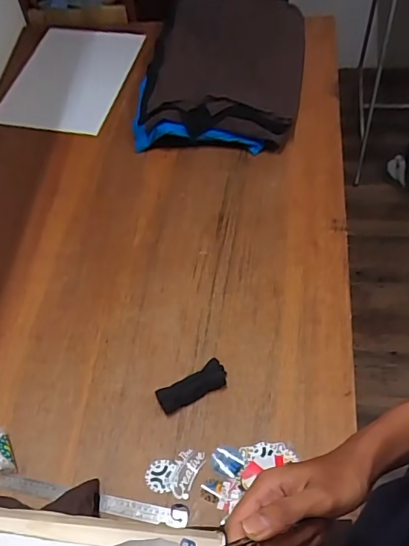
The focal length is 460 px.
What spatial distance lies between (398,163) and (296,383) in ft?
6.233

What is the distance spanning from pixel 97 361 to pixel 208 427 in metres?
0.252

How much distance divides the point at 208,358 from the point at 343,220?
1.453ft

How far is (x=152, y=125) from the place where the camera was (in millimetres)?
1206

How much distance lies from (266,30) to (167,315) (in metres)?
0.967

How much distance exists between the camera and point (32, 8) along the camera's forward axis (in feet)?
5.423

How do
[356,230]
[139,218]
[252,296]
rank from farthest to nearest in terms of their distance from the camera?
[356,230] > [139,218] > [252,296]

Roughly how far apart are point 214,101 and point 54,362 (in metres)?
0.688

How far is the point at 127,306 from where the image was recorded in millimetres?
940

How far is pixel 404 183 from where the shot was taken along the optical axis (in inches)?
90.98

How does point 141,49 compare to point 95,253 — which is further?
point 141,49

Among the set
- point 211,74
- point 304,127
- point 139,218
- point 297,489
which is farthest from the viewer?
point 211,74

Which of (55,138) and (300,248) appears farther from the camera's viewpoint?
(55,138)

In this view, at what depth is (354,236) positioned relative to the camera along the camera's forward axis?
2.171 m

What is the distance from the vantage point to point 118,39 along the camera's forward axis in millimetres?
1569

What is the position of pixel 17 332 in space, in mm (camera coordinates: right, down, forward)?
(-365, 122, 904)

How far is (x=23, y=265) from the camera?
1026 millimetres

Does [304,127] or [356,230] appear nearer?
[304,127]

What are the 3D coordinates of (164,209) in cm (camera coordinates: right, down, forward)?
(-9.0, -12.0, 111.3)

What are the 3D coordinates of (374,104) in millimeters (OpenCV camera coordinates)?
(758, -688, 2396)

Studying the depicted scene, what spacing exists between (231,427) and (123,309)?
0.331 metres

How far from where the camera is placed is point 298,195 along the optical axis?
1131mm

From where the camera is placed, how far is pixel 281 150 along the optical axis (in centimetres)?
120.8
